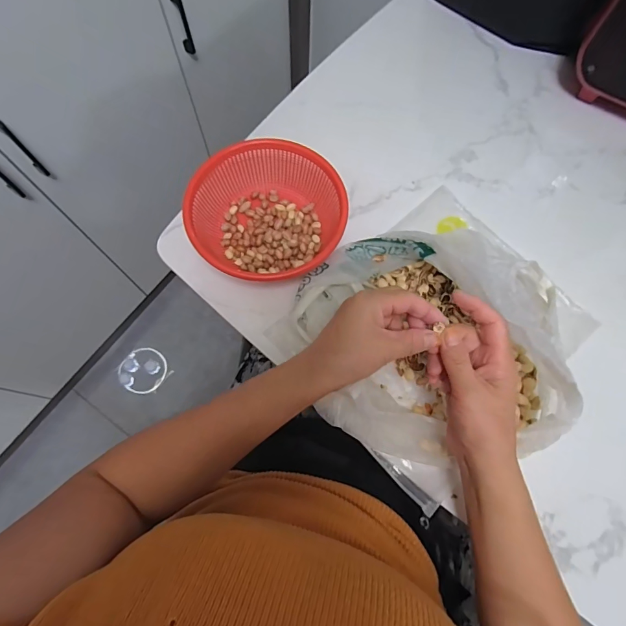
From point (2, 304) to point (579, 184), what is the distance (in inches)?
46.77

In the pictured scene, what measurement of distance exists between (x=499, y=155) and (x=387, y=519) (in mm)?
484

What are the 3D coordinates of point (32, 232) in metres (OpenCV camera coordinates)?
(-0.662, -0.190, 0.889)

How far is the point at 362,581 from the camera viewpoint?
247 millimetres

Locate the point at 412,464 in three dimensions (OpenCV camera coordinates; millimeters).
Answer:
(101, 155, 385)

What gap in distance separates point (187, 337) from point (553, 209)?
1.132 meters

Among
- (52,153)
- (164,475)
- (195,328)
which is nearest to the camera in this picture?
(164,475)

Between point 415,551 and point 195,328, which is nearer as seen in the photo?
point 415,551

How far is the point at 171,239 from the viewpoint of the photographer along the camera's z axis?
0.464 m

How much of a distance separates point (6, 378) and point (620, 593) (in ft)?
4.067

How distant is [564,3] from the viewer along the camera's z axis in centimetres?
50.7

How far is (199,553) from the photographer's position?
230 millimetres

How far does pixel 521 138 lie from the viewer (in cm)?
53.8

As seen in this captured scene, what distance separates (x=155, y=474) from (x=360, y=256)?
11.41 inches

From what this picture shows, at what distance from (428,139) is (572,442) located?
0.467 m

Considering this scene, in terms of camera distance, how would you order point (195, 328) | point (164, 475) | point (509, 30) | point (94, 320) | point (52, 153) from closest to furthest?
point (164, 475) < point (509, 30) < point (52, 153) < point (94, 320) < point (195, 328)

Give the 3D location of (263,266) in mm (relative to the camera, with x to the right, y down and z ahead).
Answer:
(-58, -54, 442)

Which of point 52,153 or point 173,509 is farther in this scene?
point 52,153

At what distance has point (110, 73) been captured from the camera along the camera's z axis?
0.681 m

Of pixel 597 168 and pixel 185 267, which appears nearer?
pixel 185 267

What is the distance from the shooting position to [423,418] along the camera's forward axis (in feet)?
1.235

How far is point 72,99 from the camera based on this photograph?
2.119 ft

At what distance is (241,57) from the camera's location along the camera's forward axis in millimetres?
919
